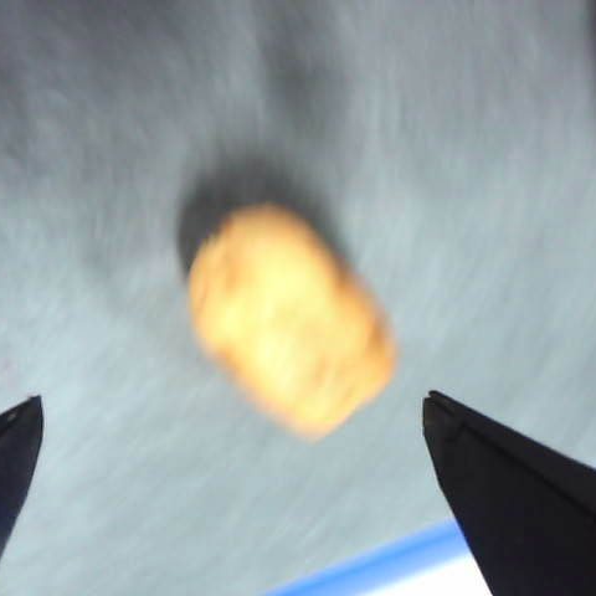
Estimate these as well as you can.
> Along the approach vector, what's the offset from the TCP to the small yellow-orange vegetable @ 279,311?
5.9 cm
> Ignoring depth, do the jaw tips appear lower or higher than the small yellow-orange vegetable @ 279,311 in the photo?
lower
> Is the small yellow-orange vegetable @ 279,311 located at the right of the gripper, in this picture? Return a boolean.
true
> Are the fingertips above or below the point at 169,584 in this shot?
above
